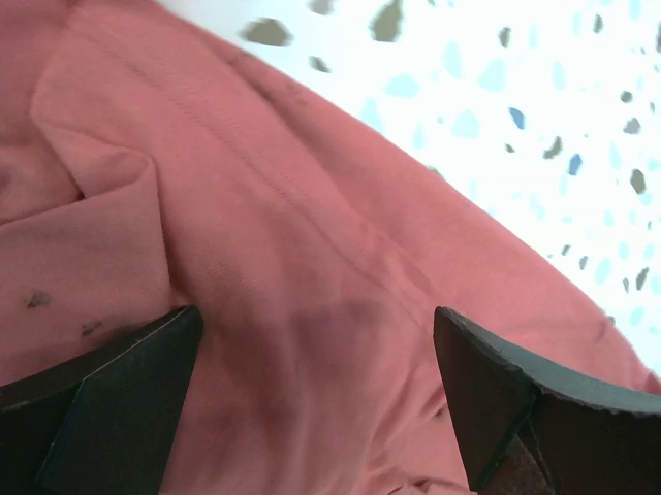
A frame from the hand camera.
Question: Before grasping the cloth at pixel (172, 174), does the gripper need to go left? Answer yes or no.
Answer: yes

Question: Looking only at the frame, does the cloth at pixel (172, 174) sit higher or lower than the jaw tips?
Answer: higher

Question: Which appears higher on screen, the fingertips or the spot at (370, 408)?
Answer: the fingertips

